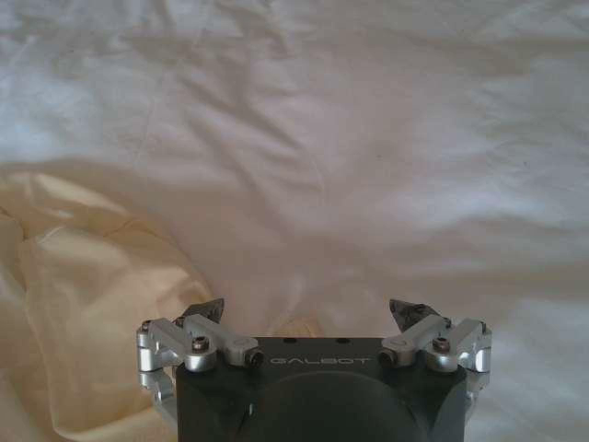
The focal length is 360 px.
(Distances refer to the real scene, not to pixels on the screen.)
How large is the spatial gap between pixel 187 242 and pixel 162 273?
55mm

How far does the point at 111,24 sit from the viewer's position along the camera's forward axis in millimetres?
484

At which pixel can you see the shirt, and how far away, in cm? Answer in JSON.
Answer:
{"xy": [84, 304], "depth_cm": 23.8}

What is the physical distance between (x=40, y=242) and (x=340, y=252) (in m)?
0.233

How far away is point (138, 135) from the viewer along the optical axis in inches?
13.87

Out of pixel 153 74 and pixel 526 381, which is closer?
pixel 526 381

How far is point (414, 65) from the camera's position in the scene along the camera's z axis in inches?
15.85

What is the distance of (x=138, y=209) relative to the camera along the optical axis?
1.008 feet

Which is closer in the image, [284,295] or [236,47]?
[284,295]

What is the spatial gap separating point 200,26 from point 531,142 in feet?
1.346

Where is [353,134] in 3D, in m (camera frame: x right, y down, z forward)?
(0.062, -0.087, 0.355)

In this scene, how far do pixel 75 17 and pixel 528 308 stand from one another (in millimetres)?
634

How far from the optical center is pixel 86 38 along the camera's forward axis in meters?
0.461

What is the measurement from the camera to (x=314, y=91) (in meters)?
0.388

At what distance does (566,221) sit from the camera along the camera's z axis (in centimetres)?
28.6

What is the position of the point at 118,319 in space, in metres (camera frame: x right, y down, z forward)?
(-0.113, 0.063, 0.235)

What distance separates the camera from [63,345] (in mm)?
230

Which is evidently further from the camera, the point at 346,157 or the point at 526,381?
the point at 346,157
